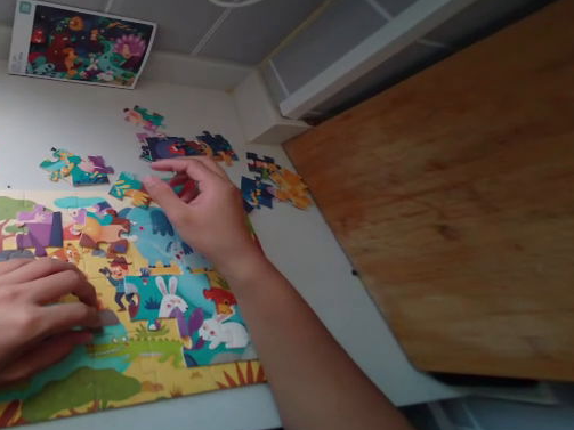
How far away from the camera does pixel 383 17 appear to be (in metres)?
0.421

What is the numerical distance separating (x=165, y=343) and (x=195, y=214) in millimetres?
149

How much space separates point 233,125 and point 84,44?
275mm

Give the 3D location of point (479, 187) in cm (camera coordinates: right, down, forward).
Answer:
(16.6, -4.3, 45.9)

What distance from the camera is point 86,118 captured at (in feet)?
1.252

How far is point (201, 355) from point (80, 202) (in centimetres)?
20.7

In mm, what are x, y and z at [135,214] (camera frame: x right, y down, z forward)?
(-146, 8, 366)

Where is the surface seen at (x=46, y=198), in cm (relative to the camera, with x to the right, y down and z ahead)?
(-22.2, -1.0, 30.7)

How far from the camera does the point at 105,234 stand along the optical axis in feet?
1.090

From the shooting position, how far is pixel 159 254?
366 mm

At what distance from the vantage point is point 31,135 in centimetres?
32.3

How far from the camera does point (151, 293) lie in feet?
1.123

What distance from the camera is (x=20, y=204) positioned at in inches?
11.31

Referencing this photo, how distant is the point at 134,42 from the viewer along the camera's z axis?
39.0 cm

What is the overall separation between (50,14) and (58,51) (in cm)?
5.8

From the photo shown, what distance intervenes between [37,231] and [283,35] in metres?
0.484

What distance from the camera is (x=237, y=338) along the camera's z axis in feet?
1.247

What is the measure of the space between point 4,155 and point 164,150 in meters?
0.193
